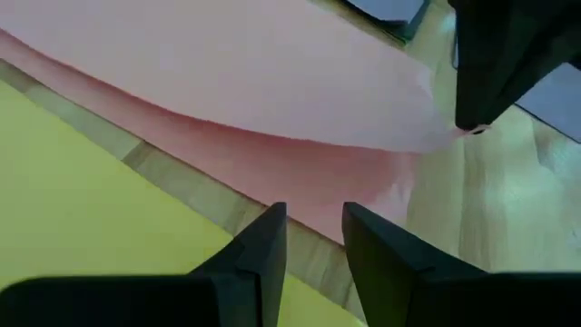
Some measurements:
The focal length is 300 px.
Question: which way to nudge the arm for the pink sheet located at <260, 66>, left or right
Answer: left

Question: Check whether the yellow sheet located at <92, 222> sits less than 5 centimetres away from the jaw tips. True or false?
Answer: false

Question: Along the tool's up/down axis, how far is the pink sheet located at <260, 66> from the gripper's pointing line, in cm? Number only. Positive means down.
Answer: -5.0

Question: Along the gripper's forward direction, how far do the fingertips have left to the pink sheet located at <260, 66>, in cm? Number only.
Answer: 15.6

